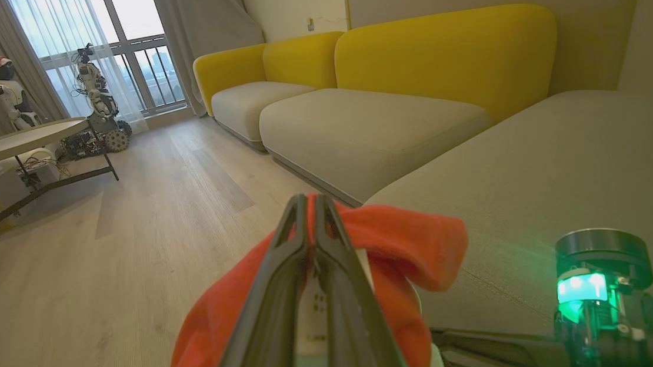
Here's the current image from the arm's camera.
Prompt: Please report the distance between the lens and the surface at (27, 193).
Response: 169 centimeters

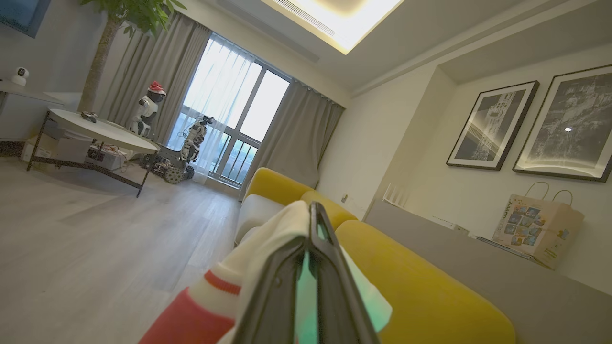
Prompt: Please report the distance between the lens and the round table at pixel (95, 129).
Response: 175 centimeters

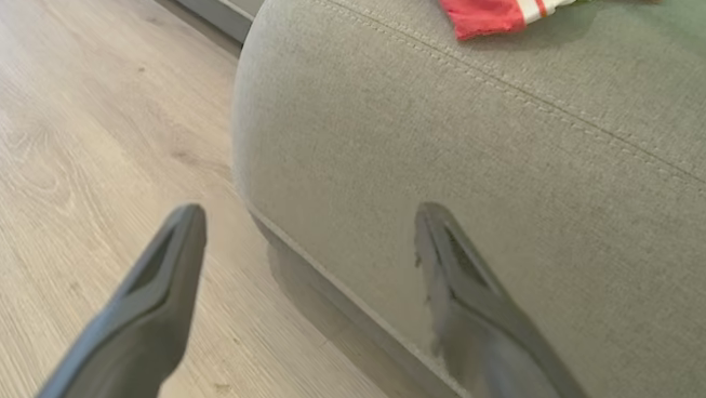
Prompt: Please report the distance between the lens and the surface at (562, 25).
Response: 34 centimeters

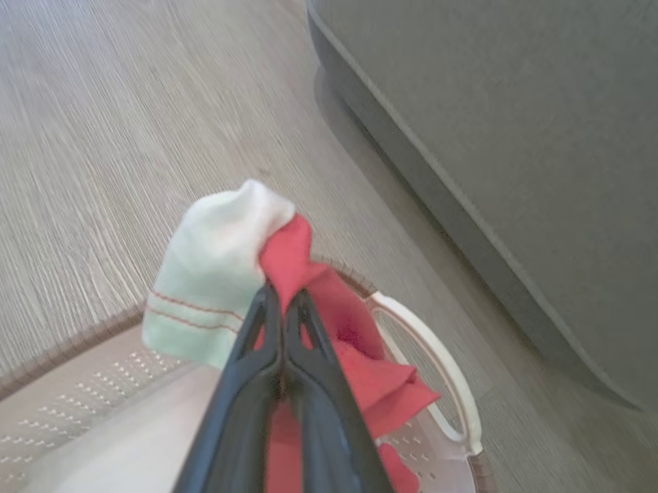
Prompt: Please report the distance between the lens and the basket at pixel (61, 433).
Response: 25 centimeters

